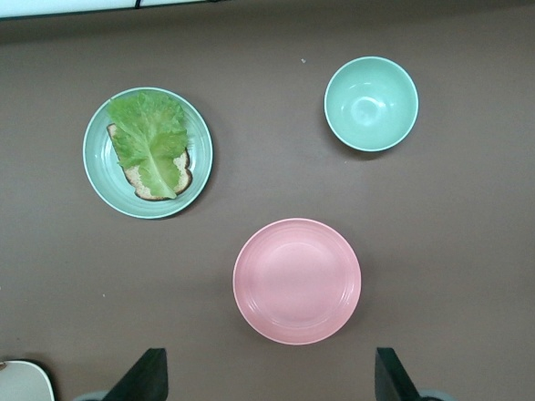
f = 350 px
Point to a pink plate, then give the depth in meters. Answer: [297, 282], 0.565 m
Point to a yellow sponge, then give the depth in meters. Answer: I can't see the yellow sponge here.
